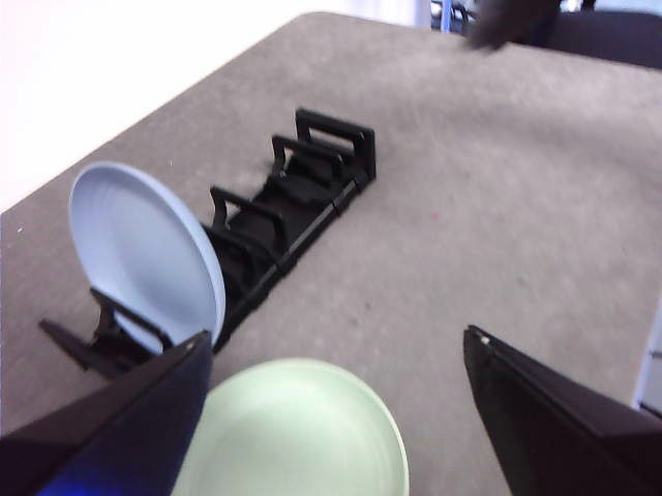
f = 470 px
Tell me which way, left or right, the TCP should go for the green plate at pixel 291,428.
left
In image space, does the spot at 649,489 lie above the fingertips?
no
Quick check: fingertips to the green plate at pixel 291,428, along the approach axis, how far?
about 9 inches
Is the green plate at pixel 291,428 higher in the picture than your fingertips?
no
